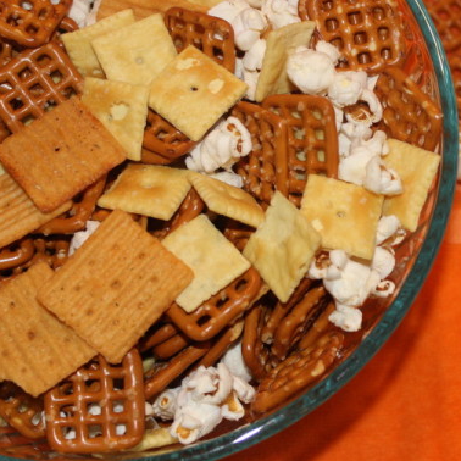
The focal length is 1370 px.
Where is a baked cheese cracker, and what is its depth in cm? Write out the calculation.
Position in the image: (115, 285)
Edge pixels: (72, 328), (160, 243)
Span in pixels = √((160 − 72)² + (328 − 243)²) = 122 px
Actual span ≈ 3.0 cm
Depth = focal length × actual span ÷ span in pixels = 1370 × 3.0 ÷ 122 = 33.7 cm
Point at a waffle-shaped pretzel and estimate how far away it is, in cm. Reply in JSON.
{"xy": [14, 3], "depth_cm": 35.3}
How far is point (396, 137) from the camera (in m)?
0.36
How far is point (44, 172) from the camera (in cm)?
33.5
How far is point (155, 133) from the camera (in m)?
0.35
